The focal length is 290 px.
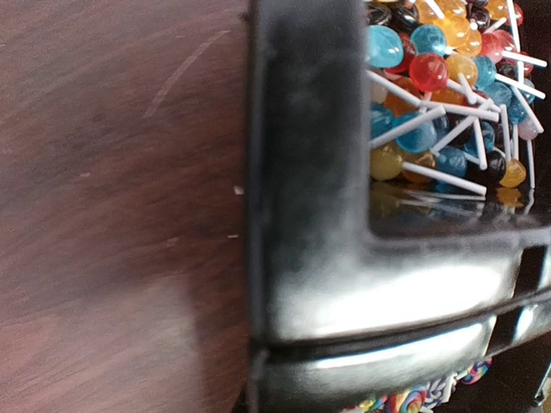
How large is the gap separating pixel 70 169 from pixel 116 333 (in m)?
0.082

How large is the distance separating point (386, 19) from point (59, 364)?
23.1cm

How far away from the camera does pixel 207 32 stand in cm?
11.3

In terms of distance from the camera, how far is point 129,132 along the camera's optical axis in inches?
4.32

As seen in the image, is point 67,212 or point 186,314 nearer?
point 67,212

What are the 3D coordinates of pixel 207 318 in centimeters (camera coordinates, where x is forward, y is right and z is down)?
(13.7, -3.8, 5.2)

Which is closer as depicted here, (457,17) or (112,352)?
(457,17)

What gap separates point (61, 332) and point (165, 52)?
0.476ft

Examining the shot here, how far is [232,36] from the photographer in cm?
11.7

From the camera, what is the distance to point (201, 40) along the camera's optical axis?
0.113m

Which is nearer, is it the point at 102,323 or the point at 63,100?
the point at 63,100

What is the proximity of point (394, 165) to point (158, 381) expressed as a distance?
0.159m

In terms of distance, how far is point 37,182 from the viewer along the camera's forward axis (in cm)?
9.7

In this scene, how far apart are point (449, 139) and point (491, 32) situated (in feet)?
0.223

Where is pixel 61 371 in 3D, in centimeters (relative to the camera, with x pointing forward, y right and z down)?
(11.1, -12.1, 8.5)

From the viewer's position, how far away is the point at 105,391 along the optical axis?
0.121 metres

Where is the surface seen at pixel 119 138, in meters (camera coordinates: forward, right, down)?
(0.108, -0.070, -0.033)

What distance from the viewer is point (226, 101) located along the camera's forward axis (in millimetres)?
123

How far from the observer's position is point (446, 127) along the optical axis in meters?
0.102

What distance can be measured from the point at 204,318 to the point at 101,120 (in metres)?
0.106

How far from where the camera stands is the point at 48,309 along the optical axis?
0.347 feet
